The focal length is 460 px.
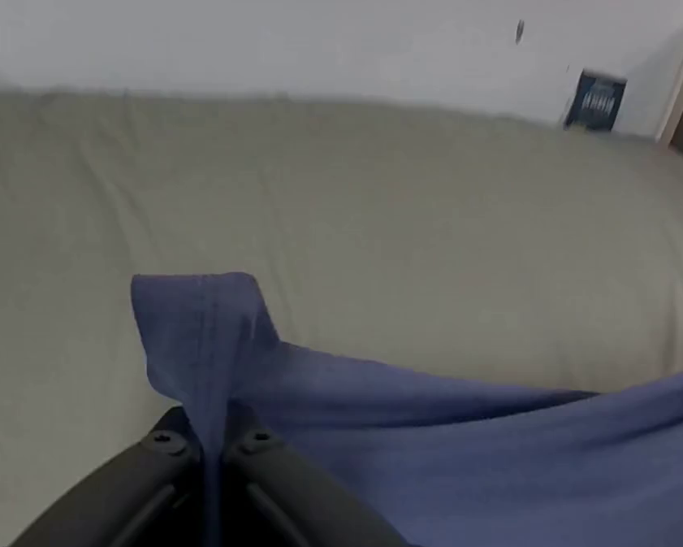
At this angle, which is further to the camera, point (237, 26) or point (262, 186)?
point (237, 26)

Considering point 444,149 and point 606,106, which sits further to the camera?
point 606,106

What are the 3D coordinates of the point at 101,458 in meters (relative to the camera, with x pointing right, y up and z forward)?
(-0.194, -0.168, 0.343)

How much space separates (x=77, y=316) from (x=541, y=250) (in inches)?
24.61

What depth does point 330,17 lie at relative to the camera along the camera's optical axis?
854 millimetres

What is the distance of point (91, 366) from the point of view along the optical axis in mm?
397

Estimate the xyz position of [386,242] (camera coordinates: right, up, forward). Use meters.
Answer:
(0.061, 0.039, 0.614)

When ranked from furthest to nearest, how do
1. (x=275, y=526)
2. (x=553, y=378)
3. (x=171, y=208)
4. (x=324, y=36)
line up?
(x=324, y=36) → (x=171, y=208) → (x=553, y=378) → (x=275, y=526)

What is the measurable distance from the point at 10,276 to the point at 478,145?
82.4 cm

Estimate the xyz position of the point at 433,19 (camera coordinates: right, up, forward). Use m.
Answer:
(0.225, 0.524, 0.893)

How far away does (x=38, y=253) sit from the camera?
470mm

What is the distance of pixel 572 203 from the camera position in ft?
2.56

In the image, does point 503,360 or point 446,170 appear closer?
point 503,360

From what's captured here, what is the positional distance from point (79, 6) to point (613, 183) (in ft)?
3.83

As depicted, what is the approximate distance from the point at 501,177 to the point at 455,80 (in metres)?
0.34

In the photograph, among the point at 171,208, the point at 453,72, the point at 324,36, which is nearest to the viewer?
the point at 171,208

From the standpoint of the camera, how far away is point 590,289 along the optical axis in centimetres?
62.5

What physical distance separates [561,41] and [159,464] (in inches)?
47.81

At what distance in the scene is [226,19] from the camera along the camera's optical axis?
814 millimetres

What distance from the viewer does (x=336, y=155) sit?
74.5 cm

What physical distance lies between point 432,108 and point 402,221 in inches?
17.07

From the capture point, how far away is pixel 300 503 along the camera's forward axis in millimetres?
76

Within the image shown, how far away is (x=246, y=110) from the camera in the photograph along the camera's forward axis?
809 mm
